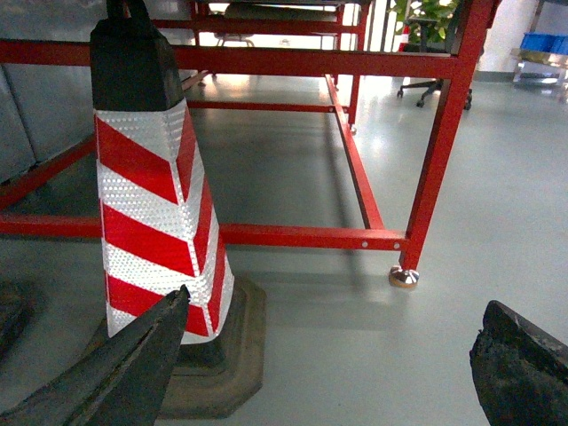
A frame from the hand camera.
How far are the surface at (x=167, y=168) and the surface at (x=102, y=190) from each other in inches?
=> 4.0
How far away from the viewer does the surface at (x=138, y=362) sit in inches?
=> 2.9
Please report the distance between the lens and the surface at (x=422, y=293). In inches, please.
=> 35.6
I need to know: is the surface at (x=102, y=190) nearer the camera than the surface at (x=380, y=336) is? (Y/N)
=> Y
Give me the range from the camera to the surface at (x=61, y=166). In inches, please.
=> 48.0
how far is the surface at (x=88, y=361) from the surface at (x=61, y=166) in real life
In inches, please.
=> 54.6
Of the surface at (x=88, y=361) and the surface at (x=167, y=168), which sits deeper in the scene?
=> surface at (x=167, y=168)
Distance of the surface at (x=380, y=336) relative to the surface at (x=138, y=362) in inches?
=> 30.9
